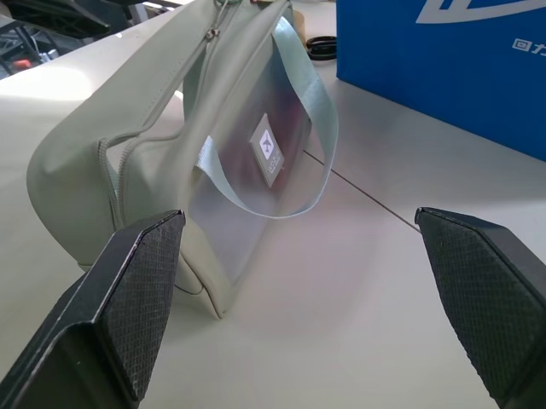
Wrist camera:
Distance (the spot at pixel <245, 55>, the pouch at <129, 111>)	0.085 m.
the spot at pixel <505, 23> rearward offset from the spot at pixel <245, 55>	0.048 m.
farther from lens, the spot at pixel <349, 97> or the pouch at <129, 111>	The spot at pixel <349, 97>.
camera range to the spot at pixel <503, 342>	0.065 m.
camera proximity the spot at pixel <455, 254> vs the spot at pixel <48, 198>	The spot at pixel <455, 254>.
the spot at pixel <327, 103> observed depth	0.263 m.
the spot at pixel <455, 254> → the spot at pixel <48, 198> length	0.183 m.
